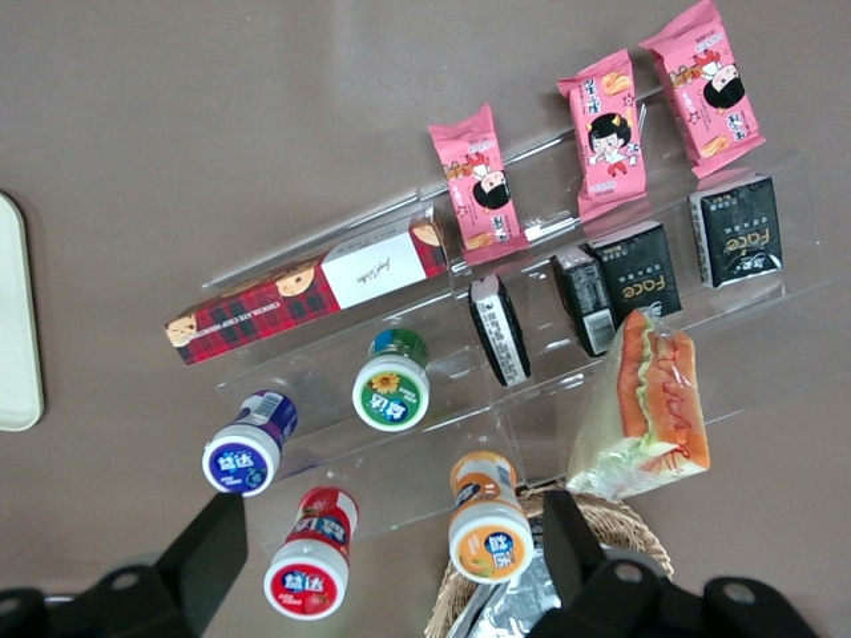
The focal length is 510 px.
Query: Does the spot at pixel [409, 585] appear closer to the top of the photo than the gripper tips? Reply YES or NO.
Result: NO
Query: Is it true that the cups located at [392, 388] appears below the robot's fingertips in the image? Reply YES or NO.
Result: NO
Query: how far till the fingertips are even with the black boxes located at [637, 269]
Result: roughly 23.8 centimeters
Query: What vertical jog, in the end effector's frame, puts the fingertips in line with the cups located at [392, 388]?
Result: down by 2.2 centimeters
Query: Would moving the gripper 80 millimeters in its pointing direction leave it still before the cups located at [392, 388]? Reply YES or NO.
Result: YES
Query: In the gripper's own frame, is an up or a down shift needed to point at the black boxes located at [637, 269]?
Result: up
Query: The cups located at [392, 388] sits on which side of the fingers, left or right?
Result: left
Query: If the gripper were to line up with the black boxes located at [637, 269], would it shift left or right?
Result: right
